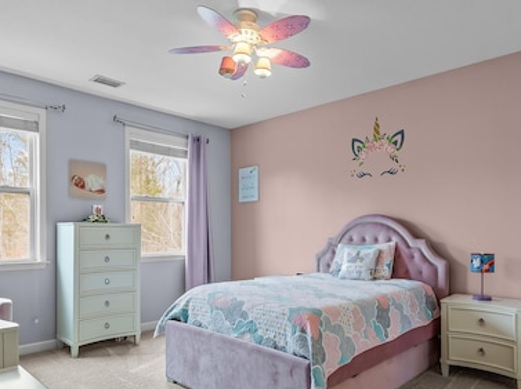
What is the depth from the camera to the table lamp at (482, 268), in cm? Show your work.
Edge pixels: (482, 253), (482, 301)
Real size across the line of sight ≈ 36.1 cm
Size in the image = 301 - 253 = 48 px
Focal length ≈ 420 px
Distance from the camera = focal length * real size / size in the image = 420 * 36.1 / 48 = 315.9 cm
